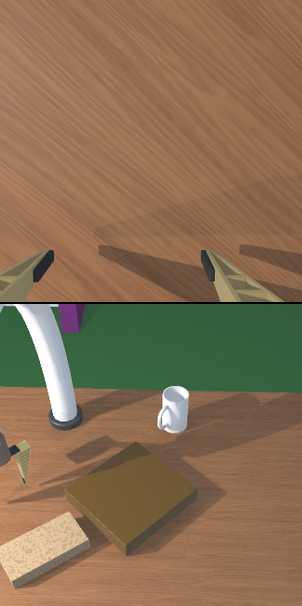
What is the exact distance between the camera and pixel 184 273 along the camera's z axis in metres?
0.145

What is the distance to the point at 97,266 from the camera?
0.468ft

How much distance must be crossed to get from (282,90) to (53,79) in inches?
5.01

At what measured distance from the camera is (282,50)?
5.24 inches

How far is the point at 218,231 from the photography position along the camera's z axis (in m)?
0.143

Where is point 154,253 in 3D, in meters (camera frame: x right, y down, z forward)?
(0.002, 0.061, 0.143)

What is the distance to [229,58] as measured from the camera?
13.3cm

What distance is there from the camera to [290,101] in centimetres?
13.6

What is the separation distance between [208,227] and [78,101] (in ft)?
0.343

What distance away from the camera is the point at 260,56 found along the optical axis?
0.133 m

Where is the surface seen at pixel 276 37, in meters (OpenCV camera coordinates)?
(0.069, -0.062, 0.132)

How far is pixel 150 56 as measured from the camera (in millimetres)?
131

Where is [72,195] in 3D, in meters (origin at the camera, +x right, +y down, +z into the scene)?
(-0.045, 0.026, 0.137)

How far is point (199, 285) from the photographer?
0.147 meters
